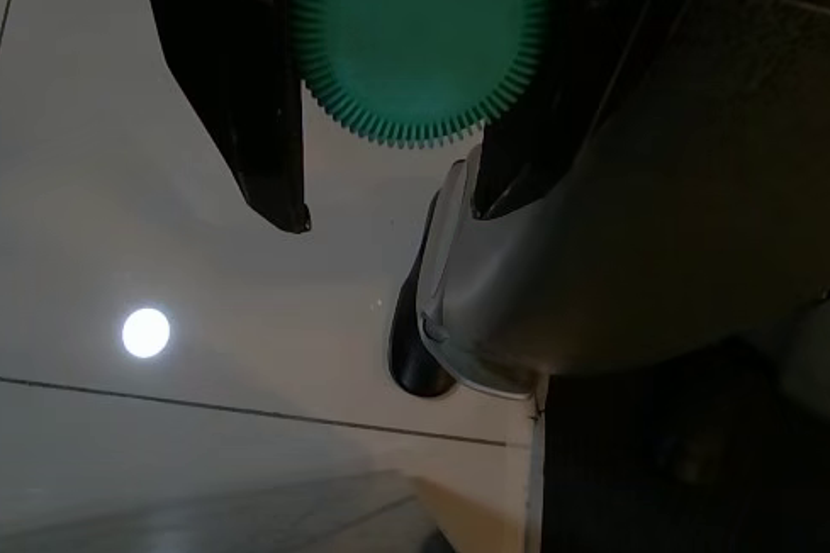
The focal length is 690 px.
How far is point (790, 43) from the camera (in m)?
0.09
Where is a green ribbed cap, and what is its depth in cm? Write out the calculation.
Position in the image: (423, 12)
Edge pixels: (294, 18), (547, 18)
Apparent size = 547 − 294 = 253 px
True size ≈ 2.8 cm
Depth = focal length × true size ÷ apparent size = 690 × 2.8 ÷ 253 = 7.6 cm
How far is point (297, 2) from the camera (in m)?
0.07
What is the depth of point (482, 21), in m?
0.08
